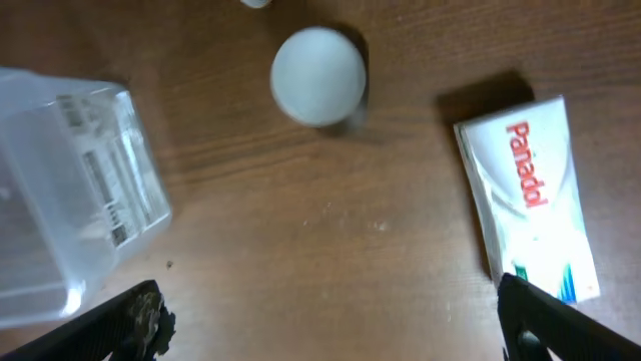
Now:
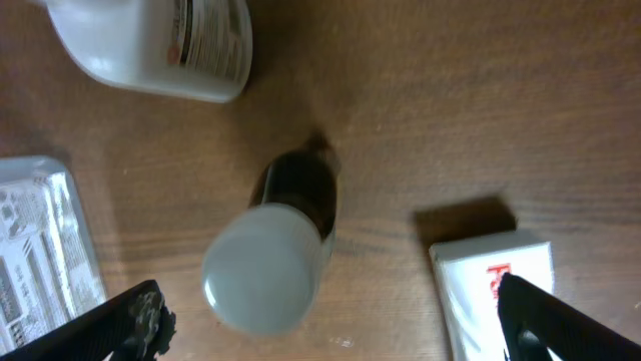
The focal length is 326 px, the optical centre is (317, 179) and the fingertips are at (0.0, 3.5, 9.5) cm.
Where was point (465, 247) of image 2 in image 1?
[485, 117]
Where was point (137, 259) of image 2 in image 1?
[193, 169]
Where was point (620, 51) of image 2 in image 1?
out of view
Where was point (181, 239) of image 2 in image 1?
[230, 145]
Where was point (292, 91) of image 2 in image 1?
out of view
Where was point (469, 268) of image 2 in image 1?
[489, 130]
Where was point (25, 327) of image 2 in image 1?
[117, 210]
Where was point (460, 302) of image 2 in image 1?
[483, 164]
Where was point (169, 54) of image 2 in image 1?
out of view
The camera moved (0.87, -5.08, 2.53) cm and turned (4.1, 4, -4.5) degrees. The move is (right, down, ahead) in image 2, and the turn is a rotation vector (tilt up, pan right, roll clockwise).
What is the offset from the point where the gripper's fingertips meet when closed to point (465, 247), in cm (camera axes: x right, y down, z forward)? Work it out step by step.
Match in image 1: (485, 117)
Lens distortion: small
Corrected for the turn = (485, 117) rotated by (-4.1, -4, 4.5) degrees = (459, 154)
Shift in y = 154 - 247 = -93 px
Pixels from centre = 154 - 179 = -25 px
Depth = (focal length · move down - pixels from centre · move ahead) / shift = (326 · (-5.08) - (-25) · 2.53) / (-93) = (-1656.08 - (-63.25)) / (-93) = -1592.83 / (-93) = 17.1 cm
Right of the camera = (x - centre x) · depth / focal length = (465 - 317) · 17.1 / 326 = 7.8 cm
Down from the camera = (y - centre y) · depth / focal length = (247 - 179) · 17.1 / 326 = 3.6 cm
From the fingertips = (right, down, depth) - fingertips = (7.8, 3.6, 17.1) - (0.0, 3.5, 9.5) = (7.8, 0.1, 7.6) cm
Between the fingers? no
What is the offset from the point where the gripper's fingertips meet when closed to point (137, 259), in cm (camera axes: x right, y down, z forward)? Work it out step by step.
Match in image 1: (193, 169)
Lens distortion: small
Corrected for the turn = (193, 169) rotated by (-4.1, -4, 4.5) degrees = (167, 181)
Shift in y = 181 - 259 = -78 px
Pixels from centre = 181 - 179 = 2 px
Depth = (focal length · move down - pixels from centre · move ahead) / shift = (326 · (-5.08) - 2 · 2.53) / (-78) = (-1656.08 - 5.06) / (-78) = -1661.14 / (-78) = 21.3 cm
Right of the camera = (x - centre x) · depth / focal length = (137 - 317) · 21.3 / 326 = -11.8 cm
Down from the camera = (y - centre y) · depth / focal length = (259 - 179) · 21.3 / 326 = 5.2 cm
From the fingertips = (right, down, depth) - fingertips = (-11.8, 5.2, 21.3) - (0.0, 3.5, 9.5) = (-11.8, 1.7, 11.8) cm
Between the fingers? no
